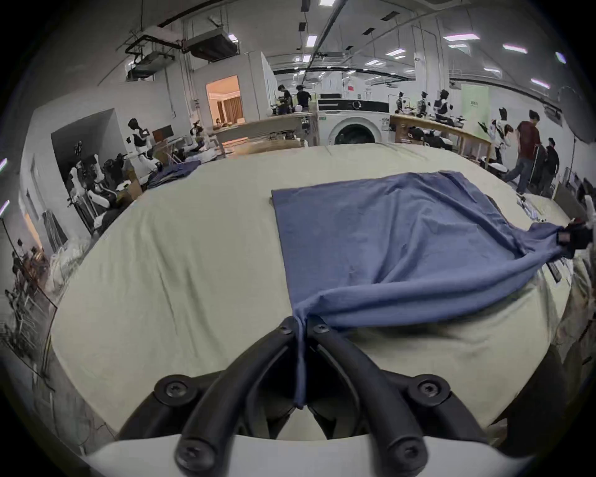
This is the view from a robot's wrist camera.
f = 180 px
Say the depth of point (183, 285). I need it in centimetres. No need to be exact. 24 centimetres
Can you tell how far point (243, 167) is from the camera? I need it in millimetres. 673 millimetres
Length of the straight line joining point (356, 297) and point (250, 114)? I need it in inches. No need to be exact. 252 inches
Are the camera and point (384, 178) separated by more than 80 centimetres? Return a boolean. false
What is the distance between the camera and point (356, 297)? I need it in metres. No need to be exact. 0.13 metres
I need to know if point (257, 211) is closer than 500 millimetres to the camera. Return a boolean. true
